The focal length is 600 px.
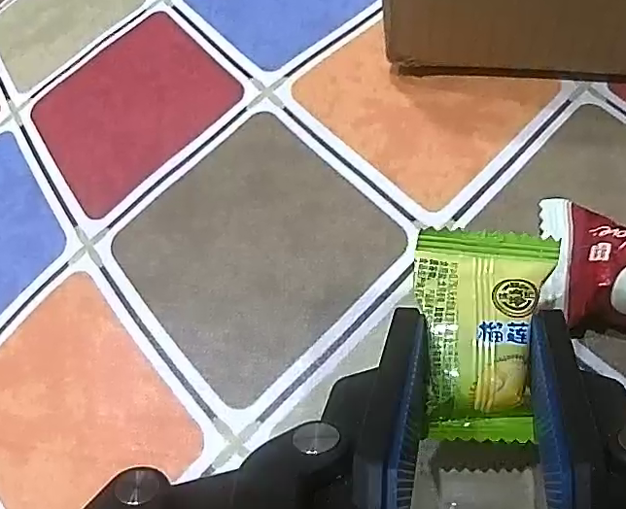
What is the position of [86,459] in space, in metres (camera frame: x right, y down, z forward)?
(-0.065, 0.056, 0.150)

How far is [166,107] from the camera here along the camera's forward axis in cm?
19.6

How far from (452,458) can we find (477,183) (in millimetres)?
77

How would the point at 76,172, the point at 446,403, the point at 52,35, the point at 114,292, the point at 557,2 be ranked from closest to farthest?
the point at 446,403
the point at 557,2
the point at 114,292
the point at 76,172
the point at 52,35

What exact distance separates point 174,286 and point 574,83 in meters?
0.139

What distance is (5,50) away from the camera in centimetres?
22.9

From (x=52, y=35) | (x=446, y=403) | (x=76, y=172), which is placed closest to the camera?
(x=446, y=403)

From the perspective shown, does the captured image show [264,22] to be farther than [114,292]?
Yes

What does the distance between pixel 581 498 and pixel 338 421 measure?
36 millimetres

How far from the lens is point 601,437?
0.074 meters

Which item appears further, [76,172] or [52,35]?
[52,35]

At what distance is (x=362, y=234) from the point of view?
16.4 cm

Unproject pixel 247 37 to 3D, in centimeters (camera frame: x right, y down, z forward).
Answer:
(-2.6, -7.6, 20.5)

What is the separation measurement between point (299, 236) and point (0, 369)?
0.341 feet

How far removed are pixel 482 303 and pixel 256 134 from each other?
0.325 ft

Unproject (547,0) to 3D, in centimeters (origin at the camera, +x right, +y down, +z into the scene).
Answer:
(6.2, -6.9, 14.3)

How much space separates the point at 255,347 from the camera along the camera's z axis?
0.156 m

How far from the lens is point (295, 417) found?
0.146 meters

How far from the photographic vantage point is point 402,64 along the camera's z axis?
0.588ft

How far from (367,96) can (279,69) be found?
3.4 centimetres

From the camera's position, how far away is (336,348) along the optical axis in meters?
0.152

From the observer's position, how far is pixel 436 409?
113 millimetres

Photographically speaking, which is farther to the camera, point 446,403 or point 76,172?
point 76,172
